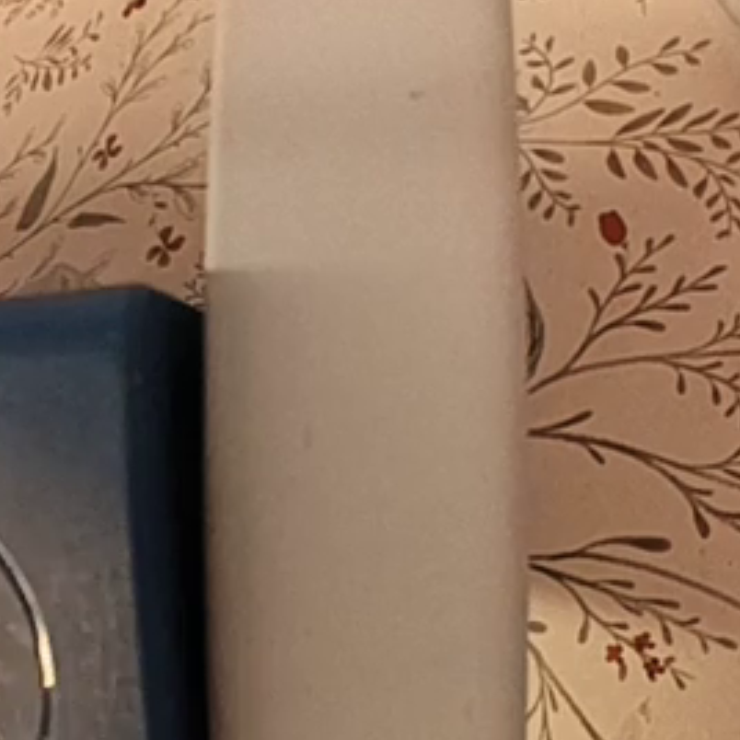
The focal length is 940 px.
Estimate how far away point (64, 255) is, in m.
0.31
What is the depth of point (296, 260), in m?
0.07
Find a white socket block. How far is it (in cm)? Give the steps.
Location: (363, 255)
Endpoints: (211, 505), (517, 505)
Size in the image = 517 - 211 = 306 px
True size ≈ 2.4 cm
Depth = focal length × true size / size in the image = 940 × 2.4 / 306 = 7.4 cm
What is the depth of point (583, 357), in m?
0.20
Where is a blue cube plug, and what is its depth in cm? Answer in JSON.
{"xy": [1, 451], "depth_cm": 6.7}
